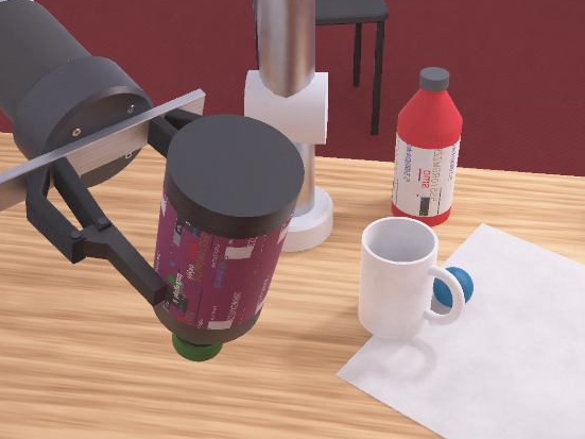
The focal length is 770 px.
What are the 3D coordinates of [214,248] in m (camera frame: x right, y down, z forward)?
(-0.033, 0.012, 0.332)

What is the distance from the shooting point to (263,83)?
0.748m

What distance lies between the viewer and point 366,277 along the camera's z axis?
70.4 cm

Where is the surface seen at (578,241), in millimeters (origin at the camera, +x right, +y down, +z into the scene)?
(315, 25, 843)

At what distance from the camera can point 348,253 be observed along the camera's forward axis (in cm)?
83.3

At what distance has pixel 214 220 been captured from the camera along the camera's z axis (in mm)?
319

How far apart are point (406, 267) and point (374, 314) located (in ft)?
0.226

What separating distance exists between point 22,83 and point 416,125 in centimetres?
47.2

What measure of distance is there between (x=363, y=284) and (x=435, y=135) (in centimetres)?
18.7

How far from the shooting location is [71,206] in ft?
1.315

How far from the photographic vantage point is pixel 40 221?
0.382 meters

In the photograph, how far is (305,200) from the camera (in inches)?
32.35

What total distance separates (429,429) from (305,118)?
30.9cm

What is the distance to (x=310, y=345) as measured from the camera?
726mm
